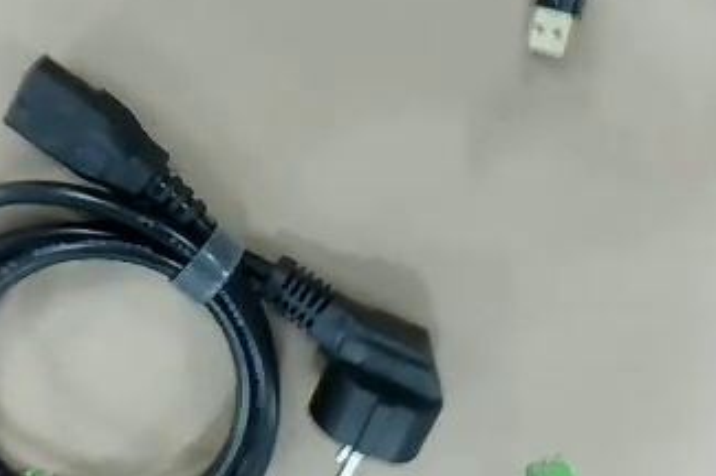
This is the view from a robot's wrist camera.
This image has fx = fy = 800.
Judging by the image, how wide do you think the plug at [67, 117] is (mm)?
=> 23 mm
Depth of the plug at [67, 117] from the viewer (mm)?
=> 202 mm
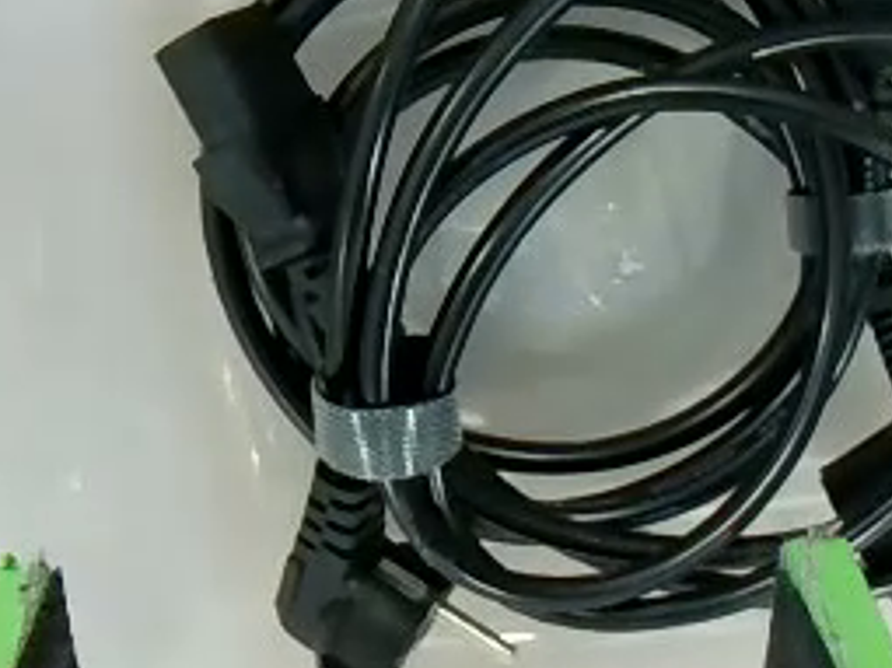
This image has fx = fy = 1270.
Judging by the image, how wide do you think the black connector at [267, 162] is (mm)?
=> 24 mm
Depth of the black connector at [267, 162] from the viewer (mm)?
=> 202 mm
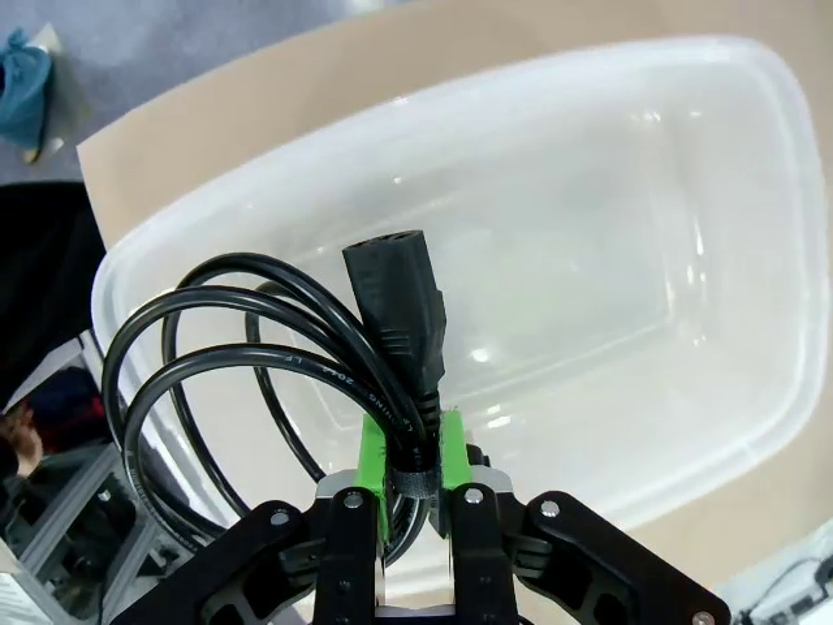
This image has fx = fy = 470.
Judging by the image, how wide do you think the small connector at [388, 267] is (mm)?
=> 21 mm
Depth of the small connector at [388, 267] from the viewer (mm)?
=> 128 mm
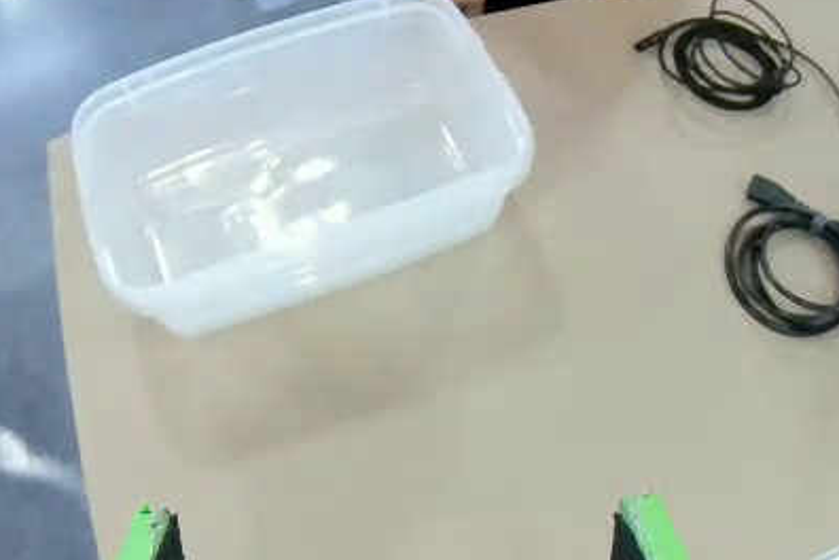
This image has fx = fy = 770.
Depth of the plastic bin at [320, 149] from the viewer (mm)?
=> 676 mm
